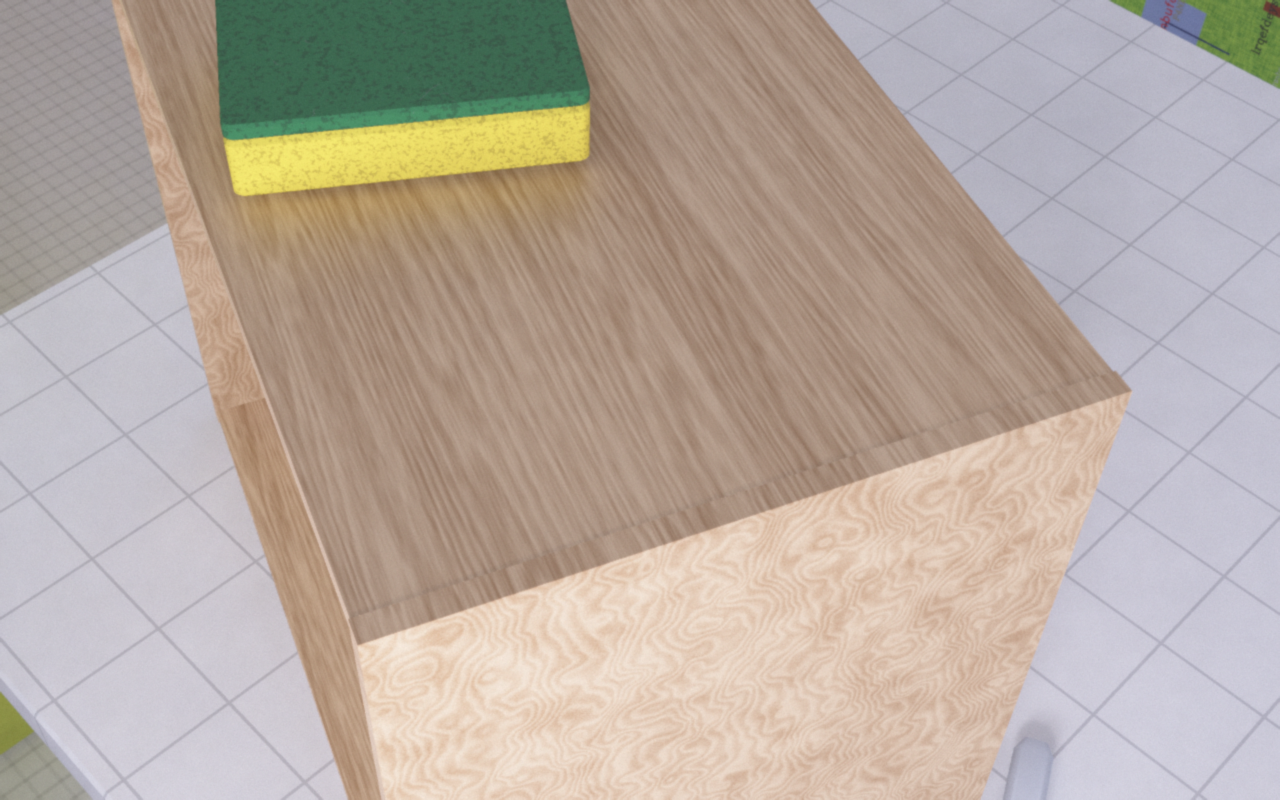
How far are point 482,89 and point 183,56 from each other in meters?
0.12

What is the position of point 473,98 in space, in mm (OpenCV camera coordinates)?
(-51, -92, 510)

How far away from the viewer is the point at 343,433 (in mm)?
458

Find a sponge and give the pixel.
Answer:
[396,89]

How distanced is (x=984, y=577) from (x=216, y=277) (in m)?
0.39

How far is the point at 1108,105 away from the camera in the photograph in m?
1.00

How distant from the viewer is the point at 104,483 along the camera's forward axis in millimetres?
791

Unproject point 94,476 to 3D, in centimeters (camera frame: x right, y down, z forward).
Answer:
(-26.0, 3.6, 79.4)

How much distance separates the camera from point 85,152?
207.6 centimetres

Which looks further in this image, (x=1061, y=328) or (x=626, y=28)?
(x=626, y=28)

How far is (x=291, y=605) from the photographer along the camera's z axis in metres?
0.74

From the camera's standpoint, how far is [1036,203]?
941mm

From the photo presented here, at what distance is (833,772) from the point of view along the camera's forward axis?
1.909 ft

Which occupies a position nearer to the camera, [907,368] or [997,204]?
[907,368]

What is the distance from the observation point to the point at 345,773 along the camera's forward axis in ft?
2.24

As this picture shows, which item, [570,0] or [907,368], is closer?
[907,368]

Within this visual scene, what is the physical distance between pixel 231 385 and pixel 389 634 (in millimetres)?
416

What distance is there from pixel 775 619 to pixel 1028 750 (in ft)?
0.85
